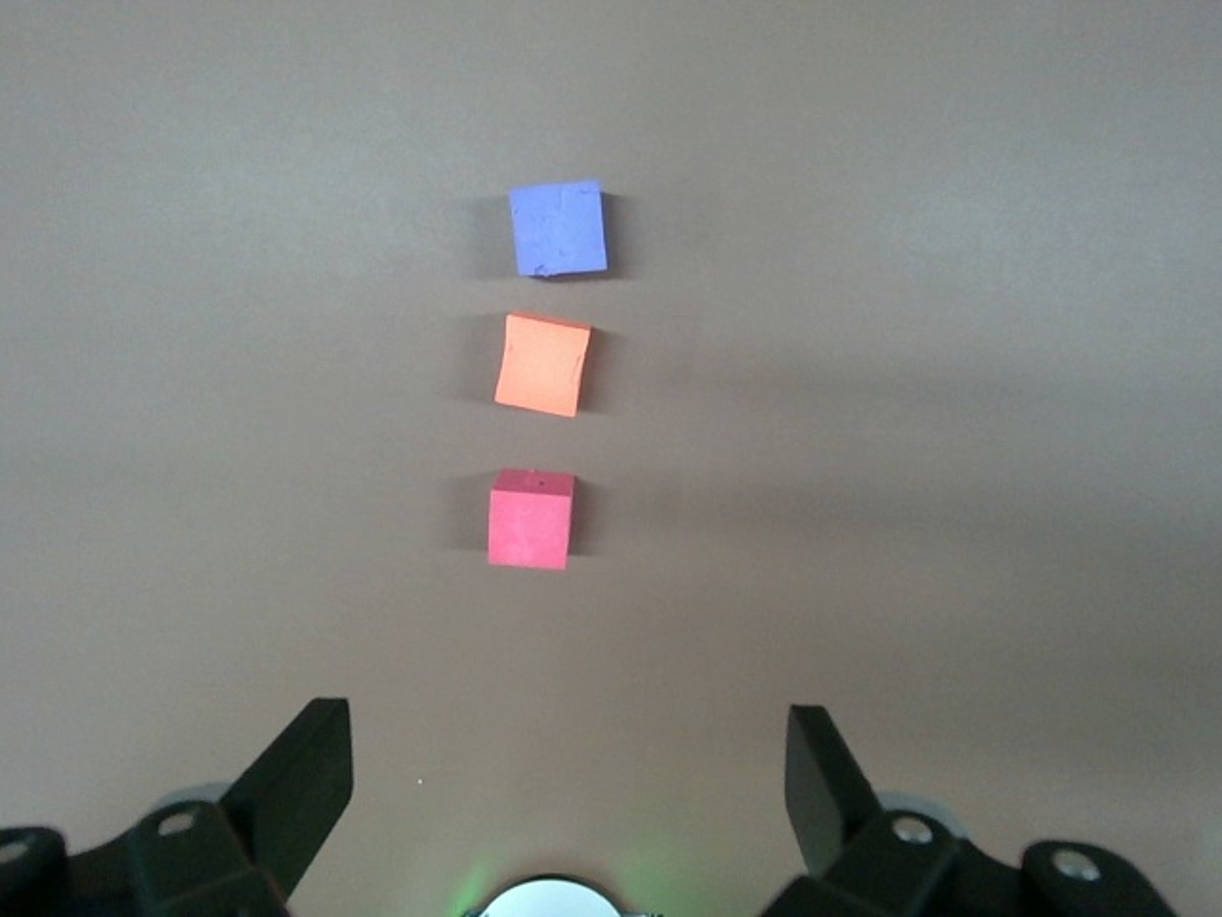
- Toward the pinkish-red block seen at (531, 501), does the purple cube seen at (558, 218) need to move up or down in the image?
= down
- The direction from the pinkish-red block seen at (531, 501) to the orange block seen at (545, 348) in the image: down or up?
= up
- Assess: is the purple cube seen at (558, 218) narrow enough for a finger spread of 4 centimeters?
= No
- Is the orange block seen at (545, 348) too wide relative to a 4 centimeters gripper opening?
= Yes
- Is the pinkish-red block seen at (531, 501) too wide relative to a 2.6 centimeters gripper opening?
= Yes
